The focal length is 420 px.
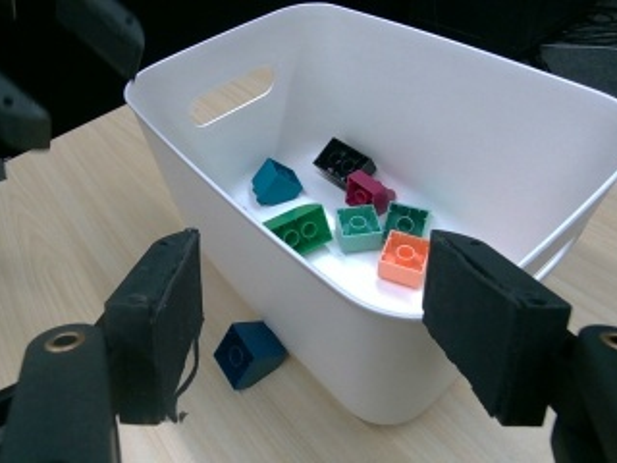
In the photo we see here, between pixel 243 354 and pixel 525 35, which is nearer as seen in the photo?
pixel 243 354

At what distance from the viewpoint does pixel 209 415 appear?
26.9 centimetres

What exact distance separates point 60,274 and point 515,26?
5.522ft

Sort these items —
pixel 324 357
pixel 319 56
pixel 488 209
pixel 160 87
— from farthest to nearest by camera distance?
1. pixel 319 56
2. pixel 488 209
3. pixel 160 87
4. pixel 324 357

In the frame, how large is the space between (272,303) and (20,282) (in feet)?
0.846

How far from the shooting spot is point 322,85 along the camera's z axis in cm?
37.0

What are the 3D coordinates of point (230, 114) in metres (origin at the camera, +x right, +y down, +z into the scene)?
(-0.066, -0.097, 0.345)

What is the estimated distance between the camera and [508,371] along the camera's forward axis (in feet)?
0.249

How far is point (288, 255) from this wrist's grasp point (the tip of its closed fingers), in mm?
59

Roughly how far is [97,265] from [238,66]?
0.688 ft

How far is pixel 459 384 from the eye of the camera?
0.904 ft

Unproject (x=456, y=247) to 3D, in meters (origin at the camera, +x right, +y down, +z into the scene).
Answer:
(0.032, 0.004, 0.094)

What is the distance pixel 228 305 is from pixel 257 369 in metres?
0.069

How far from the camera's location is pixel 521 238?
293 mm

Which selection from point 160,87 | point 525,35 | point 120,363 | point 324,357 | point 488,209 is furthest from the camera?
point 525,35

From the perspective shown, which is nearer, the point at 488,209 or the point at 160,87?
the point at 160,87

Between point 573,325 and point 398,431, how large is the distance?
0.481ft

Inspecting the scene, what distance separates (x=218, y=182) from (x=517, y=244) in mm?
242

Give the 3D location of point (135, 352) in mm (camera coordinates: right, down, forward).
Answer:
(-29, 20, 67)

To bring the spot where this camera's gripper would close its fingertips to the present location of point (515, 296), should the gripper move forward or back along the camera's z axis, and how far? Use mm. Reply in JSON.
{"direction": "back", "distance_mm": 38}

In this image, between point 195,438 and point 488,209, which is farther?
point 488,209

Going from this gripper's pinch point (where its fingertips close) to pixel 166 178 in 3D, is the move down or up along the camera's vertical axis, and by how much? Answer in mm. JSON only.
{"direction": "up", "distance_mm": 43}

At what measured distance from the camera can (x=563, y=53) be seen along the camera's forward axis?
1.767m

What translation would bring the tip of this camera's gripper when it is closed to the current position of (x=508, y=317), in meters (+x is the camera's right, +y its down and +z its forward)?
(0.034, 0.008, -0.038)

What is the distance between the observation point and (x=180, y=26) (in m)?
0.932

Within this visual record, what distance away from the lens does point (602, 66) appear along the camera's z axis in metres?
1.687

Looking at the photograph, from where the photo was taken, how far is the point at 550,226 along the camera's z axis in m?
0.267
